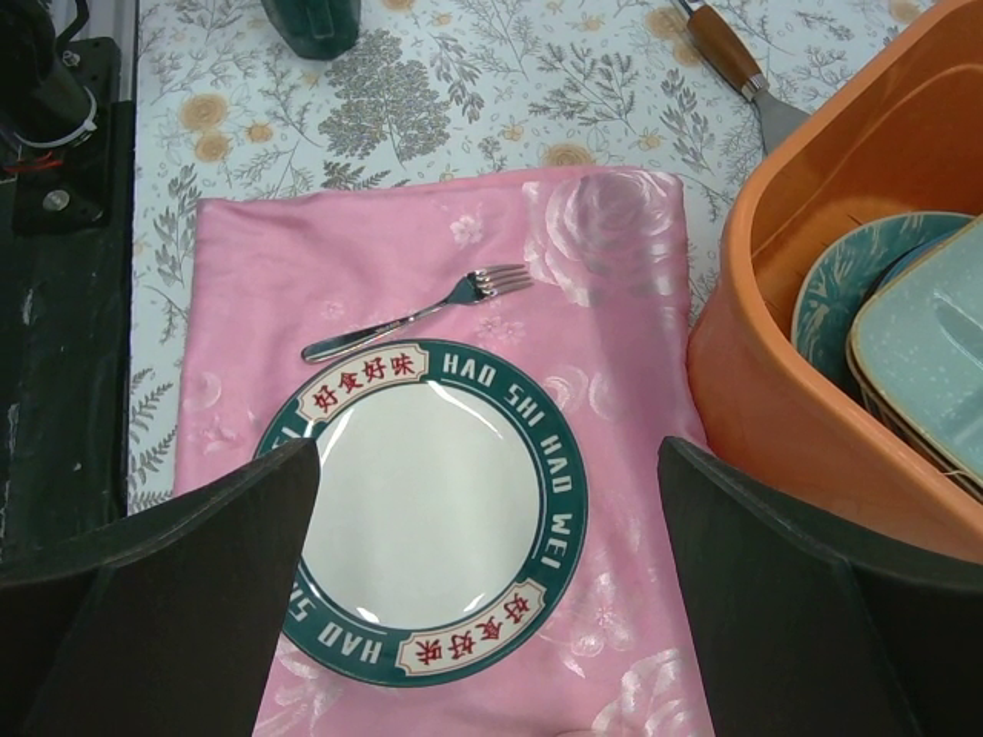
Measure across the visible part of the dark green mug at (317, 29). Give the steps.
Actual span ~ 6.4 cm
Opposite edges: (278, 29), (358, 29)
Apparent span = 358 - 278 = 80 px
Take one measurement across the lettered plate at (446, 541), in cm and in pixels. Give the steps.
Actual span ~ 19.7 cm
Opposite edges: (402, 343), (454, 679)
Apparent span = sqrt((454 - 402)**2 + (679 - 343)**2) = 340 px
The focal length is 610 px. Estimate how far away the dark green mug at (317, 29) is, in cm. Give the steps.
Depth = focal length * actual span / apparent span = 610 * 6.4 / 80 = 48.8 cm
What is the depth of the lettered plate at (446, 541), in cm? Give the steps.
Depth = focal length * actual span / apparent span = 610 * 19.7 / 340 = 35.3 cm
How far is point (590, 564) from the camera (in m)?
0.348
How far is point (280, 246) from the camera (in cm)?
42.7
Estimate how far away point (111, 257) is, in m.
0.448
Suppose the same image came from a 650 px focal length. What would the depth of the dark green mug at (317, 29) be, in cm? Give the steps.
Depth = focal length * actual span / apparent span = 650 * 6.4 / 80 = 52.0 cm
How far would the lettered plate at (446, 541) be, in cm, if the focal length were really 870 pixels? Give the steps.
Depth = focal length * actual span / apparent span = 870 * 19.7 / 340 = 50.4 cm
